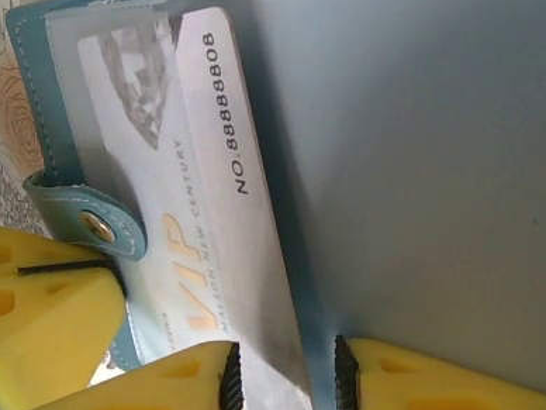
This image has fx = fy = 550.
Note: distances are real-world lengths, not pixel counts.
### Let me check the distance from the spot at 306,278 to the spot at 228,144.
2.6 centimeters

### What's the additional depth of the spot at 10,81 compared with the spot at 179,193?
5.0 centimeters

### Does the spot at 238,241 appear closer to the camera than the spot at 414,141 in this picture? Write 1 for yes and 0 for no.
0

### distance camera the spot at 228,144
8.9 centimeters

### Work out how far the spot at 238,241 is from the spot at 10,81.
9.9 centimeters

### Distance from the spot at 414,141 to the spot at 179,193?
5.1 centimeters

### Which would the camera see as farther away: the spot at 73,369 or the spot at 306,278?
the spot at 73,369

